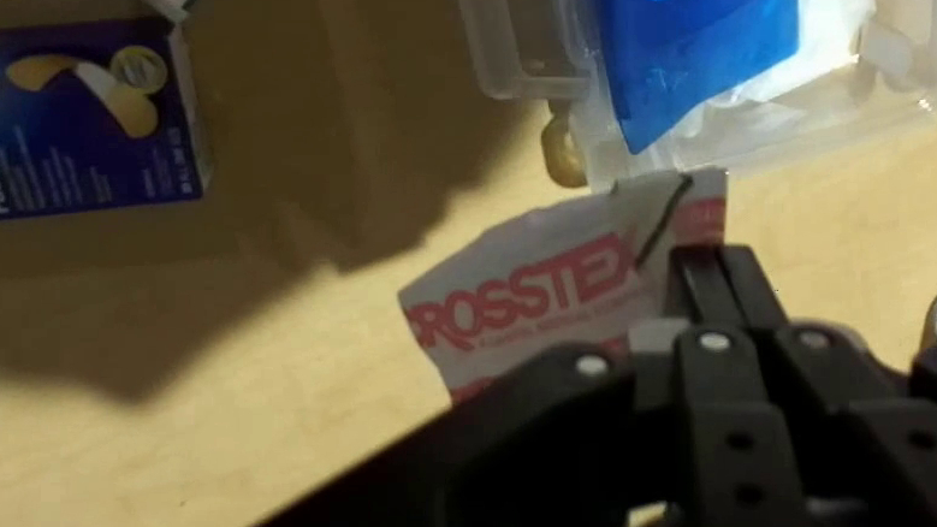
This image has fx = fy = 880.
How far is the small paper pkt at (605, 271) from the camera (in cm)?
18.0
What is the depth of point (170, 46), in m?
0.34
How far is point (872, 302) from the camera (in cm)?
53.9
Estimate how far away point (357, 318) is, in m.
0.46
